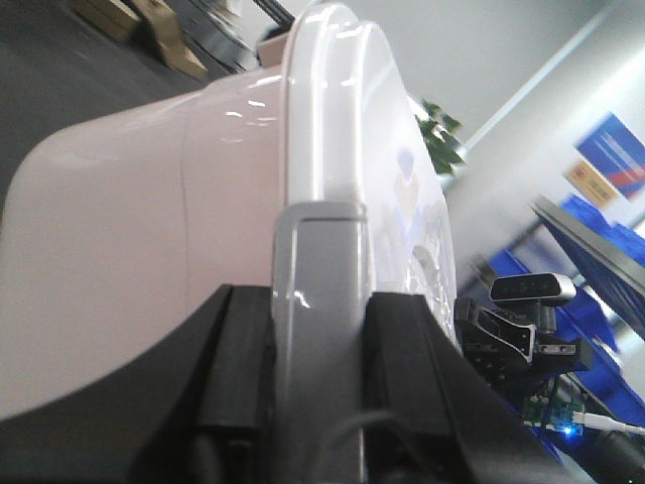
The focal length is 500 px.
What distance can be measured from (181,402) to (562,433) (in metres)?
0.552

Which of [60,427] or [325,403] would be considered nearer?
[60,427]

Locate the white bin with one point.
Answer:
[151,262]

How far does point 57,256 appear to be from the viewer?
18.9cm

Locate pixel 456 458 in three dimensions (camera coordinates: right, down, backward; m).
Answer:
(0.019, 0.031, -0.066)

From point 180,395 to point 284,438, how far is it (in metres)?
0.031

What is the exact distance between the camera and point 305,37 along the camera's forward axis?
0.140 metres

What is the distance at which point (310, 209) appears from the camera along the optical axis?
0.110 m

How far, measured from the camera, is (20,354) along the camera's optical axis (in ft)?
0.610

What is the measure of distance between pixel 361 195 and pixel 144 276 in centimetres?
8.9

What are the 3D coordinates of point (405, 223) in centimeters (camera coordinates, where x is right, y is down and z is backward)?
(4.0, 0.2, -20.7)

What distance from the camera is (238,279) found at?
5.98 inches

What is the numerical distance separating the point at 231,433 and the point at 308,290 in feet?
0.113

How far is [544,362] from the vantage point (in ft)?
1.411

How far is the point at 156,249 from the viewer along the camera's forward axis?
6.64 inches

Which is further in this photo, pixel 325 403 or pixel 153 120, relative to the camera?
pixel 153 120

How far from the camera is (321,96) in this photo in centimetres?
12.6

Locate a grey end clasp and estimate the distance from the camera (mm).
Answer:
(318,262), 104 mm
